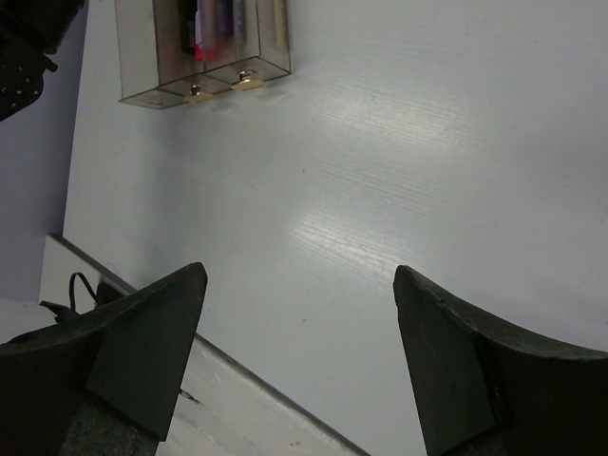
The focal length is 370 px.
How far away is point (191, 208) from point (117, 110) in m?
0.231

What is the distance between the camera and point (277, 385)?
1.586 ft

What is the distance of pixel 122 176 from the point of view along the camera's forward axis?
0.615 metres

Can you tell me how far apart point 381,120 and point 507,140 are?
4.77 inches

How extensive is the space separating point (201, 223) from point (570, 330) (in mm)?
444

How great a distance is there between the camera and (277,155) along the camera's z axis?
1.488 feet

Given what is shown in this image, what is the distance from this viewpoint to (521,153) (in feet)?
1.063

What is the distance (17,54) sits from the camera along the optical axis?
13.86 inches

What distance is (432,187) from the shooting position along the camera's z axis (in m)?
0.365

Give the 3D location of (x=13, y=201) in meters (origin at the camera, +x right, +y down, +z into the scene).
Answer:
(-0.547, -0.045, 0.678)

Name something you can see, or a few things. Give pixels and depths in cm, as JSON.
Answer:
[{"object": "bins", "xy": [142, 67], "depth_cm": 51.6}]

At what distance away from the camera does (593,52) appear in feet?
0.963

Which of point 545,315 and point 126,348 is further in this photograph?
point 545,315

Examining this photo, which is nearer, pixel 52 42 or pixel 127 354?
pixel 127 354

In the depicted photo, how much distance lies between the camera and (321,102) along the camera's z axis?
0.418 meters

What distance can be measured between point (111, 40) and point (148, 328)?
0.662 meters

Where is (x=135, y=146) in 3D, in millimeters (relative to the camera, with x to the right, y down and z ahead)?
(-280, -127, 591)
